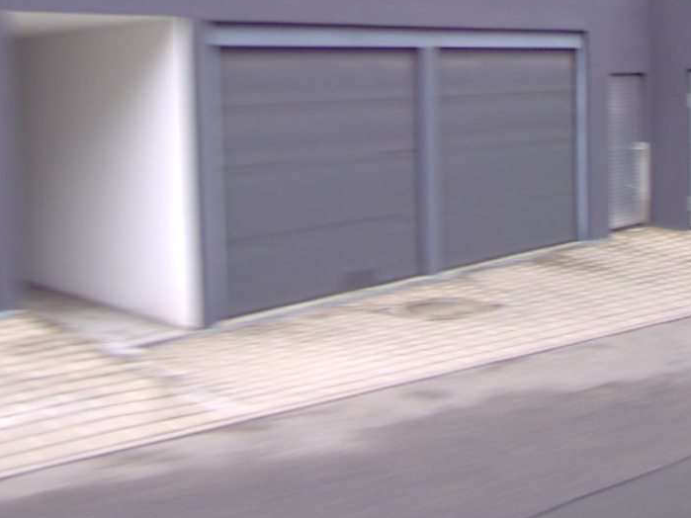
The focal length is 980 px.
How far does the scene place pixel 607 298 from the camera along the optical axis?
862cm

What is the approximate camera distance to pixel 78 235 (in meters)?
9.34

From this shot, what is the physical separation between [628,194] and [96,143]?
697 centimetres

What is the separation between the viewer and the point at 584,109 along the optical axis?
11.6 meters

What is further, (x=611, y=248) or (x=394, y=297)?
(x=611, y=248)

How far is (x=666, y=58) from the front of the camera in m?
12.5

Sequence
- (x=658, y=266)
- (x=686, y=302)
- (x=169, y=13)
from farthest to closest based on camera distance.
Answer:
(x=658, y=266) > (x=686, y=302) > (x=169, y=13)

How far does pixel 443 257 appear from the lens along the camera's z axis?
10.2 meters

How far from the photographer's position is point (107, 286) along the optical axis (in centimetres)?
906

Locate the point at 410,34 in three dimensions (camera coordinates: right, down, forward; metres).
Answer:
(0.64, -2.11, 9.44)

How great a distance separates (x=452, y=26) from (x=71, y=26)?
3.78 m

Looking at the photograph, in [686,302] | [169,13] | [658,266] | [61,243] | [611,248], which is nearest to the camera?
[169,13]

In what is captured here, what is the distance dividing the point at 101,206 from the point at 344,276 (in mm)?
2331

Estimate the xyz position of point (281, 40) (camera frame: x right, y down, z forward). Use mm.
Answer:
(-557, -1827, 8370)

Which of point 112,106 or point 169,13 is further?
point 112,106

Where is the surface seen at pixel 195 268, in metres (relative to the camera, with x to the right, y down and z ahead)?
(-1.22, 0.07, 7.95)

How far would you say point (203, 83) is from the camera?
7787 mm

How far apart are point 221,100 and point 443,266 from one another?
321 centimetres

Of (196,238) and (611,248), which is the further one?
(611,248)

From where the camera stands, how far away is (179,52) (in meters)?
7.78

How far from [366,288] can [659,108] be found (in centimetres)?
547

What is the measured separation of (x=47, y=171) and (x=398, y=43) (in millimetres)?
3683

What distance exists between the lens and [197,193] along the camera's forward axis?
7861 millimetres
